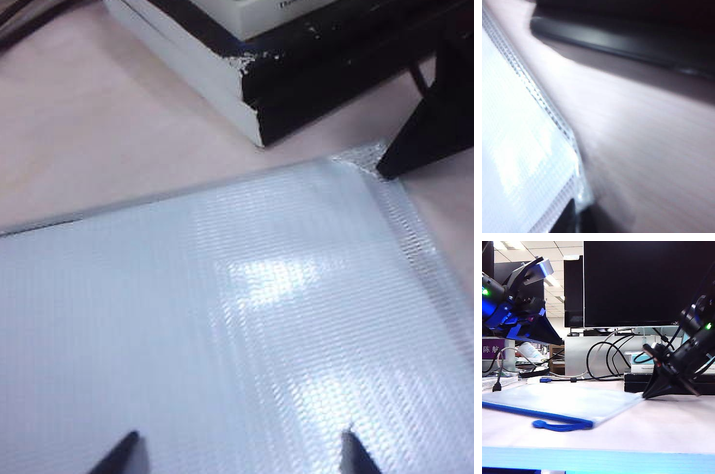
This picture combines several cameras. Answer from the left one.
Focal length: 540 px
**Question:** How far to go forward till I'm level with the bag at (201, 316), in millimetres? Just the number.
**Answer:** 140

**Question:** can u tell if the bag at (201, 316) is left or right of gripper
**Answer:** left

